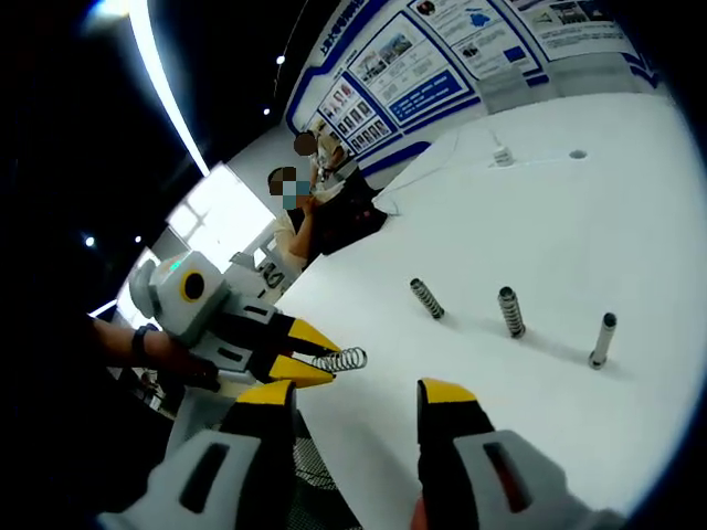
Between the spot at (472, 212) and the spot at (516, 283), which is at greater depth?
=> spot at (472, 212)
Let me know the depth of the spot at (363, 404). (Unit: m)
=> 0.230
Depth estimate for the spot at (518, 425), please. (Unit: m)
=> 0.113
